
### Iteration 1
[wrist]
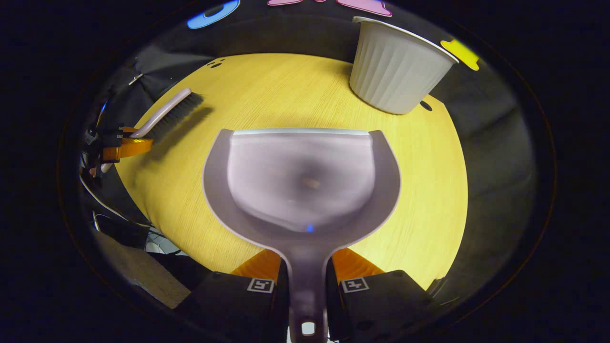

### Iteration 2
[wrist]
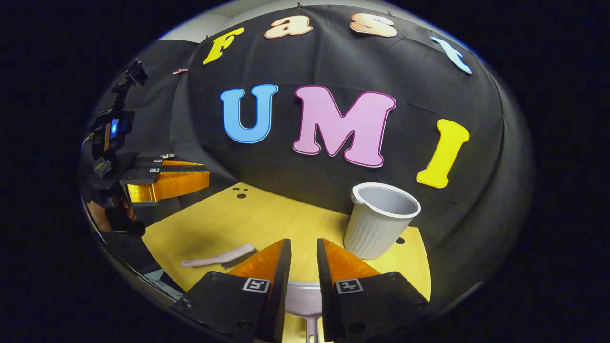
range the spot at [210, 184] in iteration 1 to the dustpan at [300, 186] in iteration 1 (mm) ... 101
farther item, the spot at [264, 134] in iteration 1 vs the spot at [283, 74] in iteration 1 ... spot at [283, 74] in iteration 1
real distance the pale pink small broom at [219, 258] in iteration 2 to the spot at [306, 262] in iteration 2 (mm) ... 261
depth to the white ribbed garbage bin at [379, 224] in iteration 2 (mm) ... 353
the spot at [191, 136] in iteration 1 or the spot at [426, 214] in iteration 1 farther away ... spot at [191, 136] in iteration 1
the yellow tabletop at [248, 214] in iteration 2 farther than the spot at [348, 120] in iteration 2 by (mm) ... 116
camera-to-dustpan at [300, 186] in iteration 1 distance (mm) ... 176
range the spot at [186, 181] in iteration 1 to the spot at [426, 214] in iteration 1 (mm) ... 413
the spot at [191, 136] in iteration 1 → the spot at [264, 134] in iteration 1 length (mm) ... 189
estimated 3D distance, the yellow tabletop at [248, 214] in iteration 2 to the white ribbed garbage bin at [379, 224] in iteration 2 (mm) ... 506
